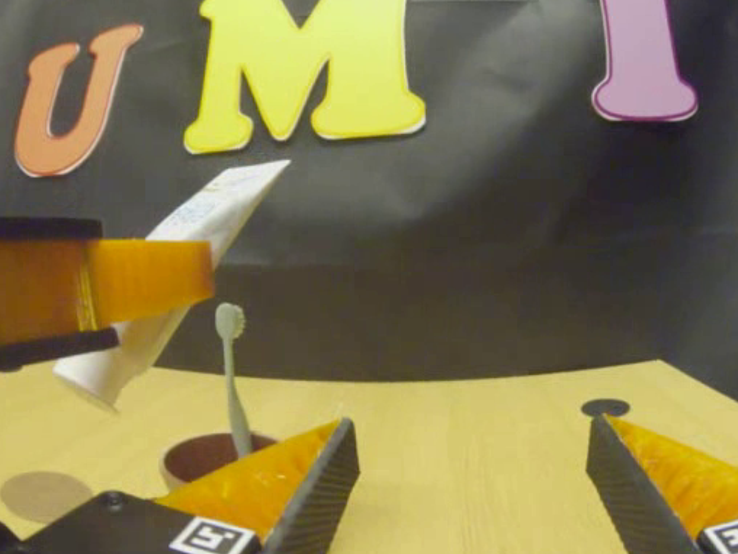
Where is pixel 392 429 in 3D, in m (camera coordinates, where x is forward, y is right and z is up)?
(0.462, 0.018, -0.179)

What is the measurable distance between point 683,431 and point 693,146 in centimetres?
41.5

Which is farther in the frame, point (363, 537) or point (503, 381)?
point (503, 381)

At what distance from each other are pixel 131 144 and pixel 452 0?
0.53 metres

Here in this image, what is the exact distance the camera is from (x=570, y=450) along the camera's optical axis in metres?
0.36

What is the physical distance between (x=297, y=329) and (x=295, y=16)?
513 mm

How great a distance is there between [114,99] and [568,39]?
71.3 centimetres

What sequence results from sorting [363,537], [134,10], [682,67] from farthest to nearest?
[134,10], [682,67], [363,537]

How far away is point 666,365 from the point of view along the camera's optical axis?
0.53 meters

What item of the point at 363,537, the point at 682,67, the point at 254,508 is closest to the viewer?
the point at 254,508

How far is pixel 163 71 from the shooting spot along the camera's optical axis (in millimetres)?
632

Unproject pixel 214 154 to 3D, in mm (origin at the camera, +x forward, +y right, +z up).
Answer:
(630, -230, 188)

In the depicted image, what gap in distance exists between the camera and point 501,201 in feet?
1.83

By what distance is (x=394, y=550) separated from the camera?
0.25m

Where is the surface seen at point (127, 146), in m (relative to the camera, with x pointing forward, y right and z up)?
(0.639, -0.391, 0.211)

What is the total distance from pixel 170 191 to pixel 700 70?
30.42 inches

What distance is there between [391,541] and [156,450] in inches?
10.29

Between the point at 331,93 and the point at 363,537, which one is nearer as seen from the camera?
the point at 363,537

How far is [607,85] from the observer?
482 millimetres

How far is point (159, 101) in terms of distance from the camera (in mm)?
634

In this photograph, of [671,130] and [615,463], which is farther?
[671,130]

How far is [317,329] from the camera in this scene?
2.100 ft

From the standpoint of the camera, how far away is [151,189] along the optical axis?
63.7cm
